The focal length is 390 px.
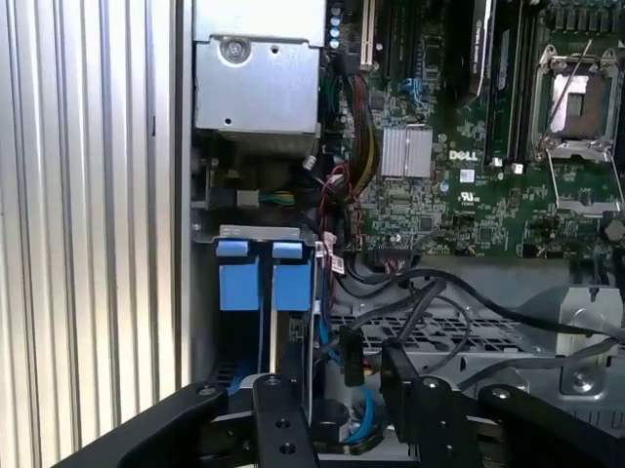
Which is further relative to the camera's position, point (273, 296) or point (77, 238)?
point (77, 238)

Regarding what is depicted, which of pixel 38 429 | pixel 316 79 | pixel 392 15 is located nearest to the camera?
pixel 316 79

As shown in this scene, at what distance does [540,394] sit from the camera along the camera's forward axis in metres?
0.29

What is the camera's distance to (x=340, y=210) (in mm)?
305

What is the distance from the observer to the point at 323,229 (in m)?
0.31

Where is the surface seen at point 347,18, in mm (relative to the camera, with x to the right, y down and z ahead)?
(31, -192, 333)

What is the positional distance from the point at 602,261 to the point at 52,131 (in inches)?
20.80

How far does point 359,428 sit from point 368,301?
0.524 feet

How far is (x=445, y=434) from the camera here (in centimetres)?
8.6

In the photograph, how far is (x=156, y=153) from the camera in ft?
1.16

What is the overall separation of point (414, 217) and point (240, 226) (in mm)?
200

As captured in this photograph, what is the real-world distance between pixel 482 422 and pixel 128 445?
3.50 inches

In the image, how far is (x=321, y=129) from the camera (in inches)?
13.17

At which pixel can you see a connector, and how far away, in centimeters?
(352, 357), 16.7 centimeters

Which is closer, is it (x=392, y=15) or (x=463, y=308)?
(x=392, y=15)

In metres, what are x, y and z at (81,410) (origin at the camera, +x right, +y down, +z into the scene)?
(-0.220, 0.164, 0.365)

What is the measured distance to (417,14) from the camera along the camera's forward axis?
0.34 metres

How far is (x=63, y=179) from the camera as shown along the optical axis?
34.6 centimetres
